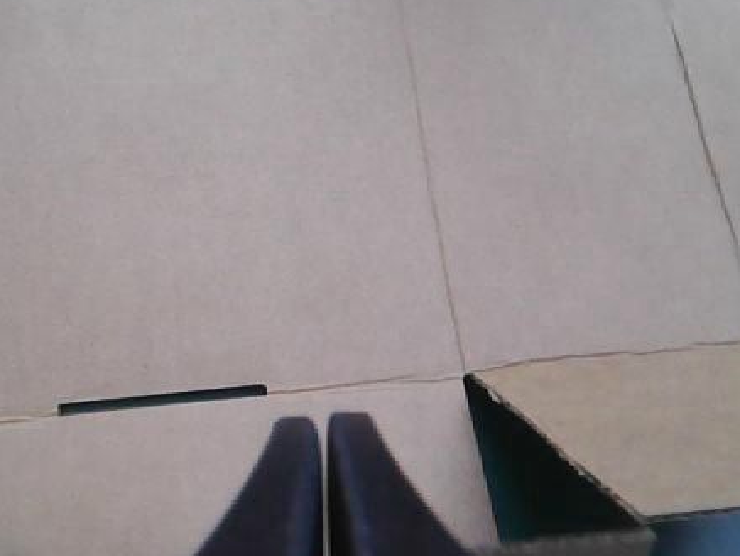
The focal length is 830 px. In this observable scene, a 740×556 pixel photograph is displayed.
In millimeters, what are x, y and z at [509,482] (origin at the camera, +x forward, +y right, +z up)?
(249, 40, -60)

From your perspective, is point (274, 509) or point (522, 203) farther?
point (522, 203)

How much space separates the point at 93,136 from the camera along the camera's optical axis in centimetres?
27.6

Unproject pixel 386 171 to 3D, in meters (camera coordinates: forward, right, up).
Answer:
(0.289, 0.006, 0.037)

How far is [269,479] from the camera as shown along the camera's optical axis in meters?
0.096

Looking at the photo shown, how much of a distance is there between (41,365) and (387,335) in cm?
10.4

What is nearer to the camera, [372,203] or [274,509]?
[274,509]

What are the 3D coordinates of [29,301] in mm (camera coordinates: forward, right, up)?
(246, -102, -7)

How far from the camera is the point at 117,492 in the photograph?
22.7 centimetres

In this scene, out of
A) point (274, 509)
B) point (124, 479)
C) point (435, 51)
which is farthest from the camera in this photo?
point (435, 51)

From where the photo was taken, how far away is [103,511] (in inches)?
8.81

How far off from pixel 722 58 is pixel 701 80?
0.053ft

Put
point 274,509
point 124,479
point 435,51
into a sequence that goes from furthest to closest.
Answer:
1. point 435,51
2. point 124,479
3. point 274,509

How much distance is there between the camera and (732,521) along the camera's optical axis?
0.256 meters

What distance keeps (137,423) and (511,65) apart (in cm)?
19.1

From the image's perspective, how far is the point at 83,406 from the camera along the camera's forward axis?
0.237 meters

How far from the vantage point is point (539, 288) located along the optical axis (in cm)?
27.9

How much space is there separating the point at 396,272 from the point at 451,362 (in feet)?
0.112

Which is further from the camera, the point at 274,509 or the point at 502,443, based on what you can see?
the point at 502,443

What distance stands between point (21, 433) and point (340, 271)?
106mm

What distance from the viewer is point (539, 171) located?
0.984 ft

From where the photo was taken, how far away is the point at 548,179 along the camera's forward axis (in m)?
0.299

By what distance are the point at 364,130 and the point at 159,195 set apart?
2.98 inches
